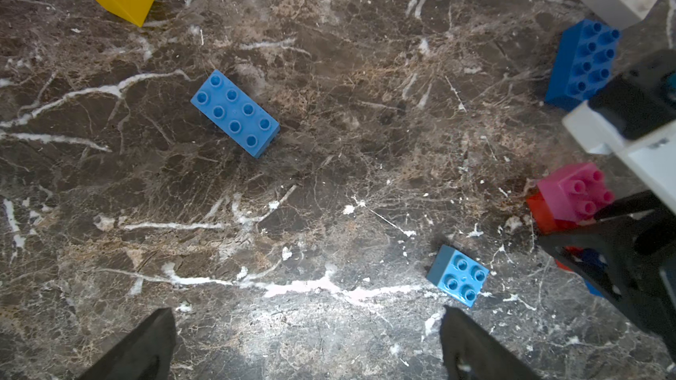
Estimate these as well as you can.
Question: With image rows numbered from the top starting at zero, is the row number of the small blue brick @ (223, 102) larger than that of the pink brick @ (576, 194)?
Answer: No.

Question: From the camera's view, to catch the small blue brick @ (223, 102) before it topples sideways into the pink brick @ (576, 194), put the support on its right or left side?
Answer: Right.

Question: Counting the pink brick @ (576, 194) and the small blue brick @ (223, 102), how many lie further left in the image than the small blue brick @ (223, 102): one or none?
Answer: None.

